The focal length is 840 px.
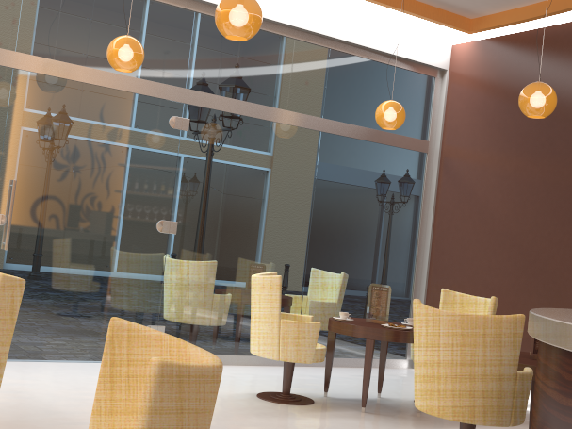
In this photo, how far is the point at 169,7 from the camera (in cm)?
789

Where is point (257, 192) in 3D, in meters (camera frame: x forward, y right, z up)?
(8.50, -0.29, 0.22)

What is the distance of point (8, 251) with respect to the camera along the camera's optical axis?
7140 mm

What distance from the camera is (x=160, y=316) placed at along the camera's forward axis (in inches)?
313

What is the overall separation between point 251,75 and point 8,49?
242 cm

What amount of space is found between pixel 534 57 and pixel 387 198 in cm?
218

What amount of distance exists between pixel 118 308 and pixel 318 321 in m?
2.30

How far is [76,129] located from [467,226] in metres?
4.39

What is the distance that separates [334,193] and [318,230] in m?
0.45

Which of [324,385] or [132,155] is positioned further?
[132,155]

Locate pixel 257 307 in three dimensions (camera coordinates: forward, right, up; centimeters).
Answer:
(674, -23, -75)

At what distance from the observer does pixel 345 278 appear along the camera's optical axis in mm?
9154

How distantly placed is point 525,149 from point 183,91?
359 cm

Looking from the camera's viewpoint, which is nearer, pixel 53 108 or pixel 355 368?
pixel 53 108

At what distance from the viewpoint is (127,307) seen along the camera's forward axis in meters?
7.76

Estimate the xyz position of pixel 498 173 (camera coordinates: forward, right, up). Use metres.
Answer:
(8.99, 2.28, 0.44)

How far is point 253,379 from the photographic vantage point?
25.3 feet

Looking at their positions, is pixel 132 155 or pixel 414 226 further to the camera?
pixel 414 226

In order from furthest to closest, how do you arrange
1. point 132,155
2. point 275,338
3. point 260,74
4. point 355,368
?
1. point 355,368
2. point 260,74
3. point 132,155
4. point 275,338

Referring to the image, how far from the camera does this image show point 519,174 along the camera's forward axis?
874cm

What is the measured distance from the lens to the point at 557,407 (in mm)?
3223

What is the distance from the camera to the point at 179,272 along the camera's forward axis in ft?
26.4

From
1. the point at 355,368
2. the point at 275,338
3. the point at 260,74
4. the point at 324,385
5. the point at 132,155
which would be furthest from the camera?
the point at 355,368
